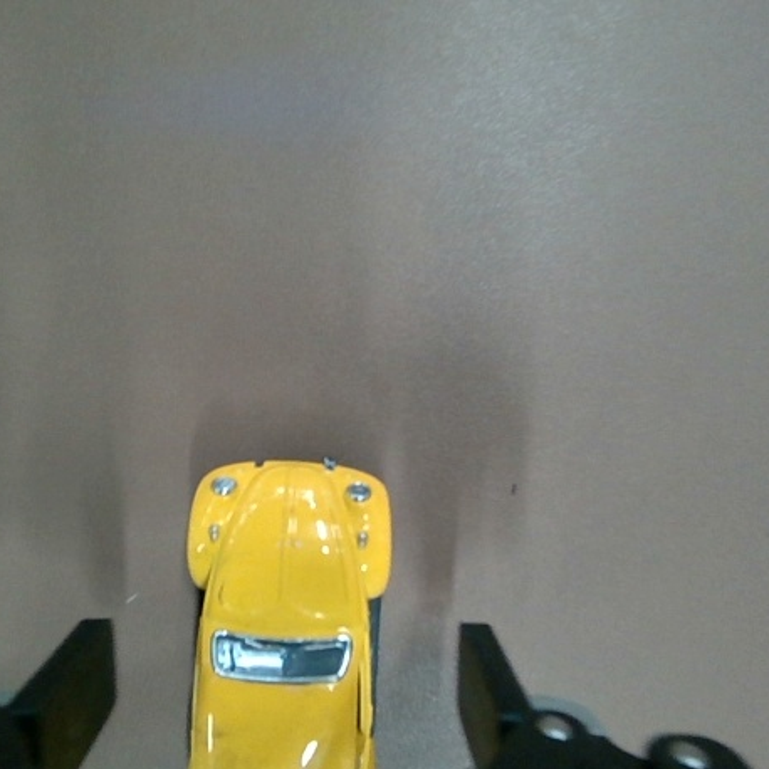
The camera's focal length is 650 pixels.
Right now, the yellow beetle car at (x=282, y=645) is 3.6 cm from the gripper tips.
